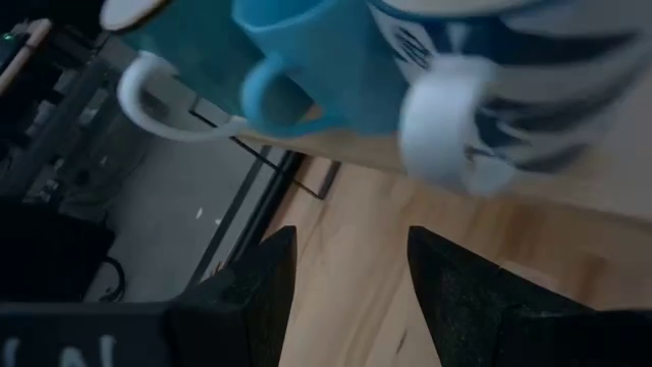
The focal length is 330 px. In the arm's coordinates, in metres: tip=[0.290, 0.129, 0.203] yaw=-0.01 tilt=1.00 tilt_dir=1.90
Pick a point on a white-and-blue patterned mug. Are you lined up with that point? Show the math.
White-and-blue patterned mug: at (510, 92)
Going straight down, the gripper lands at: (464, 333)
Gap right in the image ≈ 0.055 m
Gap up in the image ≈ 0.028 m
Image right, in the arm's axes = (cos(yaw), sin(yaw)) = (cos(-0.01), sin(-0.01)) = (1.000, -0.010)
Image up, in the arm's axes = (-sin(yaw), cos(yaw)) = (0.010, 1.000)
Move = gap right × image right + gap up × image up = 0.055 × (1.000, -0.010) + 0.028 × (0.010, 1.000) = (0.055, 0.027) m
New position = tip + move = (0.290, 0.129) + (0.055, 0.027) = (0.345, 0.156) m
Distance to move = √(0.055² + 0.027²) = 0.061 m
Lined up (within 0.02 m)? 0.061 ≥ 0.02, so no
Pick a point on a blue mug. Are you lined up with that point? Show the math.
Blue mug: at (317, 61)
Going straight down, the gripper lands at: (464, 333)
Gap right in the image ≈ -0.007 m
Gap up in the image ≈ 0.077 m
Image right, in the arm's axes = (cos(yaw), sin(yaw)) = (cos(-0.01), sin(-0.01)) = (1.000, -0.010)
Image up, in the arm's axes = (-sin(yaw), cos(yaw)) = (0.010, 1.000)
Move = gap right × image right + gap up × image up = -0.007 × (1.000, -0.010) + 0.077 × (0.010, 1.000) = (-0.006, 0.077) m
New position = tip + move = (0.290, 0.129) + (-0.006, 0.077) = (0.284, 0.206) m
Distance to move = √((-0.006)² + 0.077²) = 0.077 m
Lined up (within 0.02 m)? 0.077 ≥ 0.02, so no
